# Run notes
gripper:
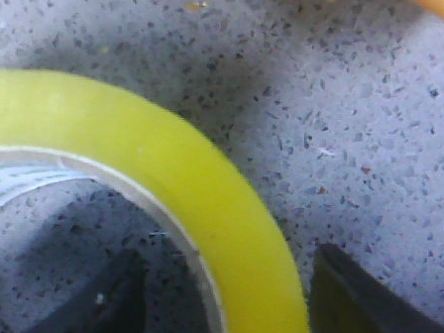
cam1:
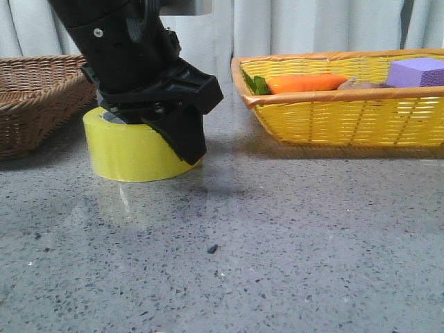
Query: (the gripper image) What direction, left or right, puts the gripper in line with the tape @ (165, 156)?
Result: left
